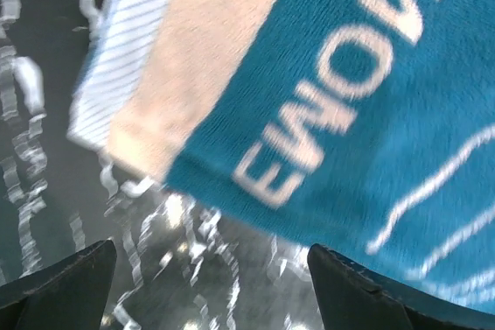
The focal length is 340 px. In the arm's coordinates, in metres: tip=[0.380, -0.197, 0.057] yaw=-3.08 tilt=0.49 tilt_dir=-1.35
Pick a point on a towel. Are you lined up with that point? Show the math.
Towel: at (326, 119)
Going straight down, the gripper lands at: (220, 212)
Gap right in the image ≈ 0.051 m
Gap up in the image ≈ 0.053 m
Image right, in the arm's axes = (cos(yaw), sin(yaw)) = (cos(-3.08), sin(-3.08)) = (-0.998, -0.062)
Image up, in the arm's axes = (-sin(yaw), cos(yaw)) = (0.062, -0.998)
Move = gap right × image right + gap up × image up = 0.051 × (-0.998, -0.062) + 0.053 × (0.062, -0.998) = (-0.048, -0.056) m
Goal = tip + move = (0.380, -0.197) + (-0.048, -0.056) = (0.332, -0.253) m
Length of the move = √((-0.048)² + (-0.056)²) = 0.074 m
Lined up (within 0.02 m)? 0.074 ≥ 0.02, so no
